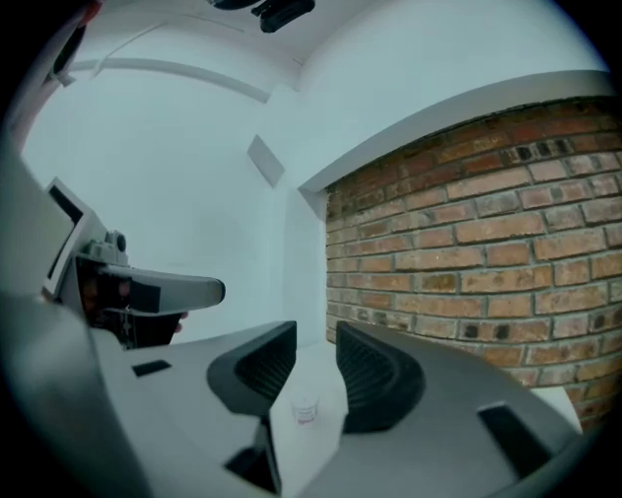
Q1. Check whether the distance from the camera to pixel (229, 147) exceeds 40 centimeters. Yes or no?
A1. yes

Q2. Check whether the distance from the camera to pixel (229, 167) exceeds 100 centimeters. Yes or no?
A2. no

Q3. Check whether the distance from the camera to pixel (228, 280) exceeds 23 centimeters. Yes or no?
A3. yes

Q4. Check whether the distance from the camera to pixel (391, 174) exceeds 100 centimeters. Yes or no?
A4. no

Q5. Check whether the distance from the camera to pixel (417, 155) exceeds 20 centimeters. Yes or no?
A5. yes

